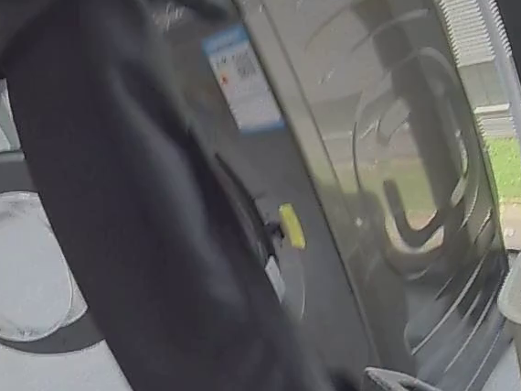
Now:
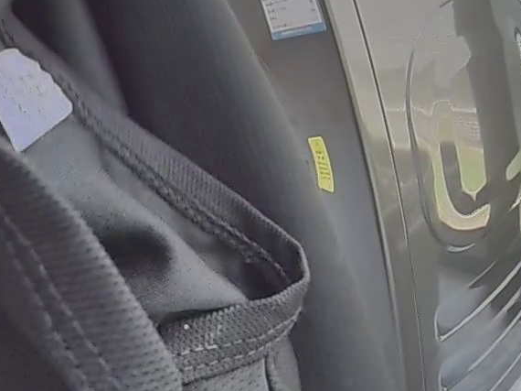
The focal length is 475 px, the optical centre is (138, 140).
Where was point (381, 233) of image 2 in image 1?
[350, 274]
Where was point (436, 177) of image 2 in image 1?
[386, 217]
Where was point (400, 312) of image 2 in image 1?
[375, 334]
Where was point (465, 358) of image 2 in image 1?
[440, 362]
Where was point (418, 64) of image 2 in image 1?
[362, 134]
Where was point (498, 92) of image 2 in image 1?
[433, 139]
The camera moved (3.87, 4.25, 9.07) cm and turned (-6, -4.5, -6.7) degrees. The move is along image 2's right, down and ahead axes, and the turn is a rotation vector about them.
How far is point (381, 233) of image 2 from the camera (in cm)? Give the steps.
In image 1: (350, 274)
Lens distortion: too large to triangulate
Depth by eye ≈ 40.0 cm
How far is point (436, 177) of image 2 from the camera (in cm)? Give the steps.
In image 1: (386, 217)
Lens distortion: too large to triangulate
Depth by eye ≈ 41.7 cm
